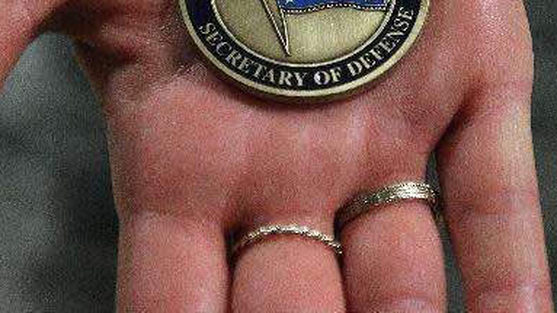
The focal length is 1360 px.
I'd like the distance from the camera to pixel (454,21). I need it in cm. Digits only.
27.1
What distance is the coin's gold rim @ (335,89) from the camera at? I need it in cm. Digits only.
25.7
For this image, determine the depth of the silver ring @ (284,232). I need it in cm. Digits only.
24.7
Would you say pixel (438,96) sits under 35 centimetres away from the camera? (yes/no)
Yes
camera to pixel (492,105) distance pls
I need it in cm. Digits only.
26.1
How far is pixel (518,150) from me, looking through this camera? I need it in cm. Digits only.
25.6
